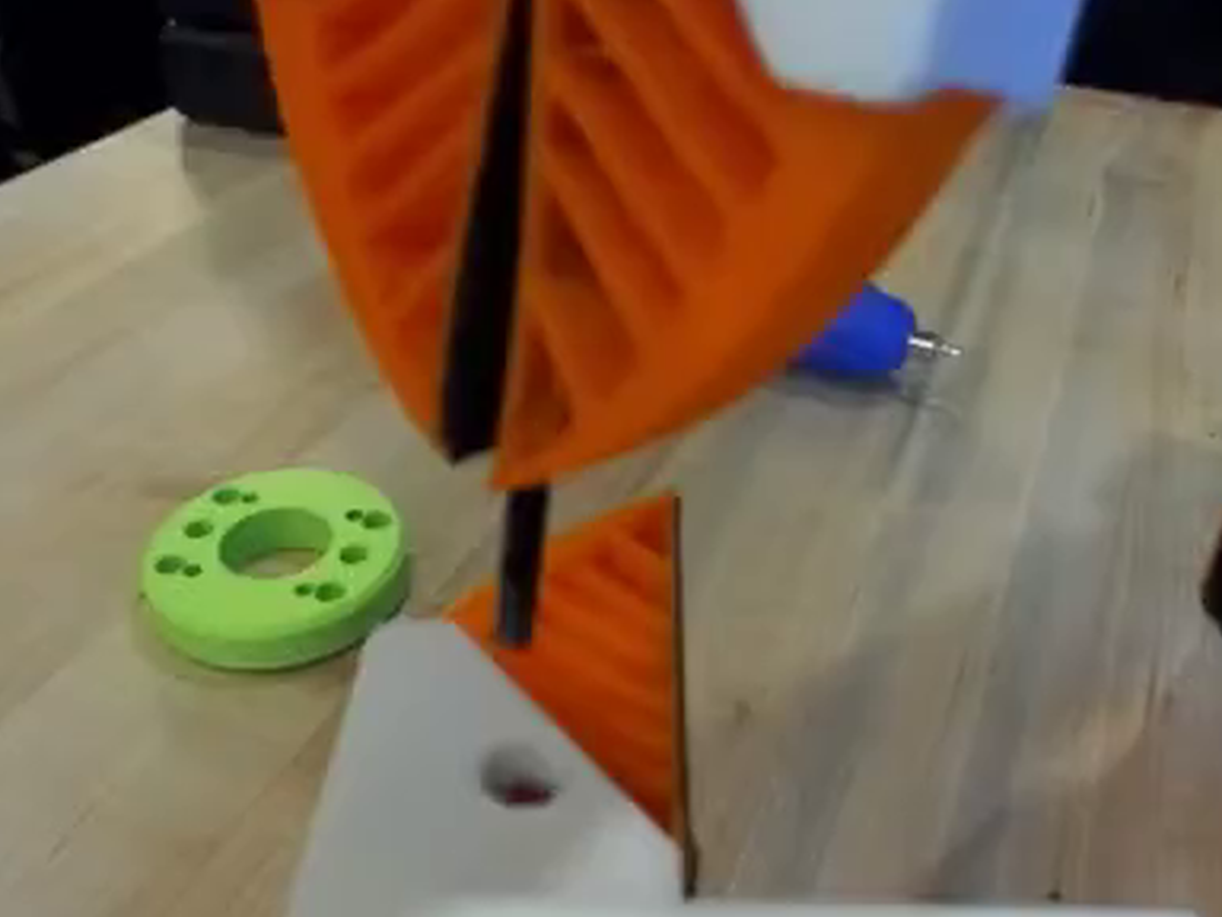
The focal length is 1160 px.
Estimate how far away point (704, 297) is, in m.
0.12
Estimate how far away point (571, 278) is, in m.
0.13
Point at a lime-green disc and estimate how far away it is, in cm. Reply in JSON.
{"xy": [278, 558], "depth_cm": 42.2}
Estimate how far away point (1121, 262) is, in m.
0.65
